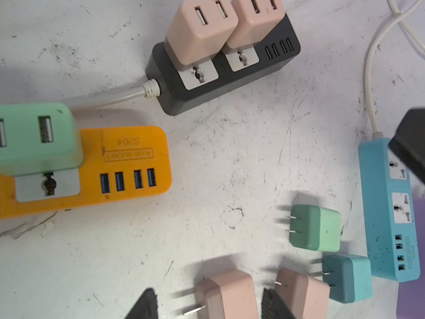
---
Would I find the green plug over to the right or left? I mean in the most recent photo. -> right
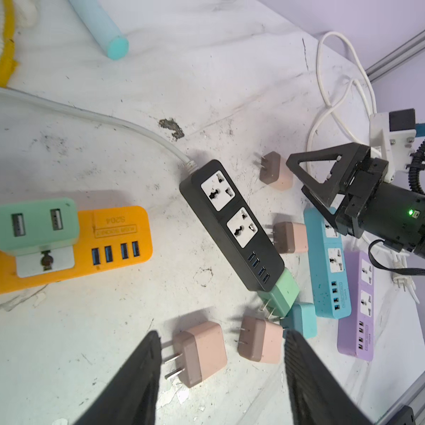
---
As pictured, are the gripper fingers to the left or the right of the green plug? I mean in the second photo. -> left
